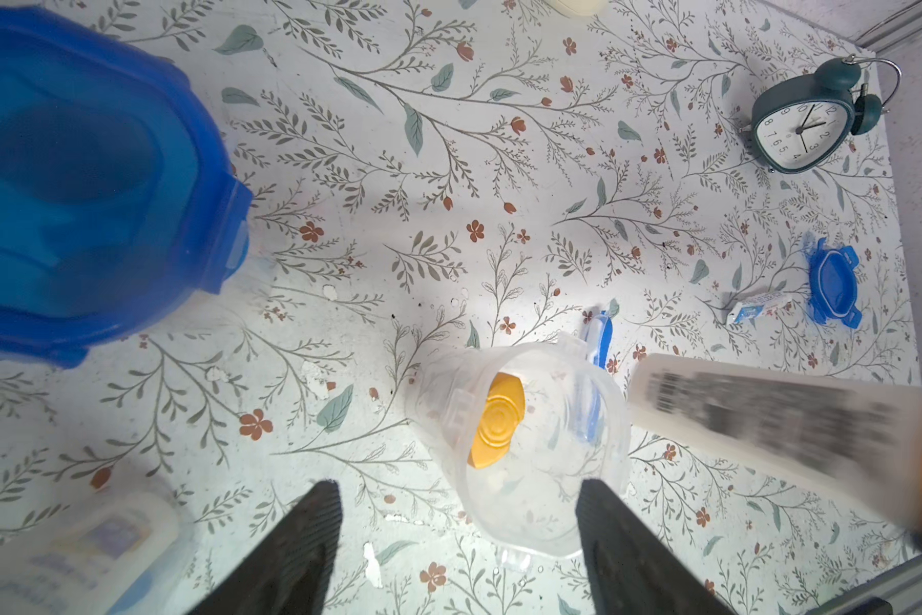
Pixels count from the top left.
Compared with the fingertips, the small toothpaste tube at (758, 308) sits off to the side by 310 millimeters right.
Measured from the camera, the small toothpaste tube at (758, 308) is 365 millimeters away.
